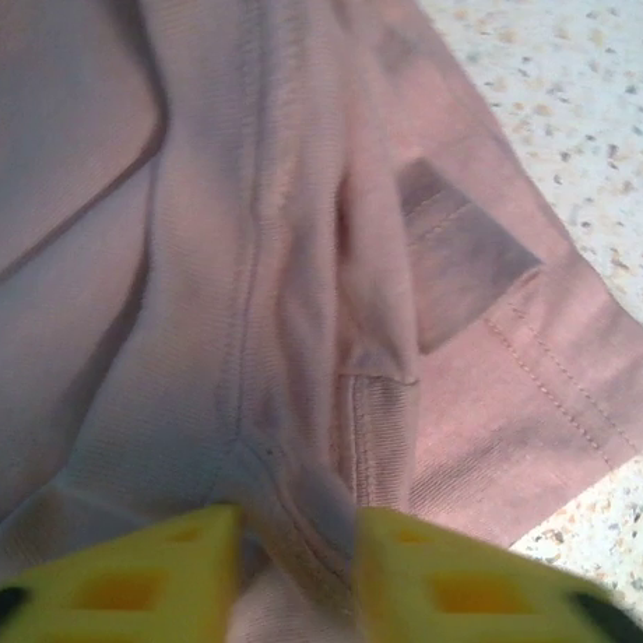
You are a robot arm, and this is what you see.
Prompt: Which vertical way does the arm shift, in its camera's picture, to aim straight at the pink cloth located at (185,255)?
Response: Up.

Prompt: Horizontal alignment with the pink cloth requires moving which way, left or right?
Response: Left.

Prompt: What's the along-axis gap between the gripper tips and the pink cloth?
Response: About 30 mm.

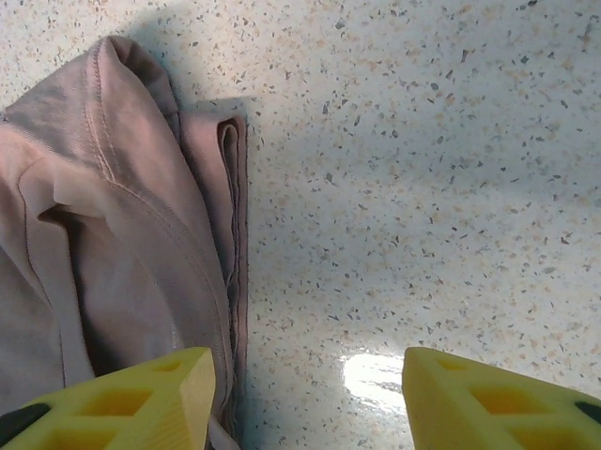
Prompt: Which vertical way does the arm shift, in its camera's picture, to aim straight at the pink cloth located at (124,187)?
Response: Up.

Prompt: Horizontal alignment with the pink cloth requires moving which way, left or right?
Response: Left.

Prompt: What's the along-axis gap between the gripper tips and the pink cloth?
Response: About 89 mm.

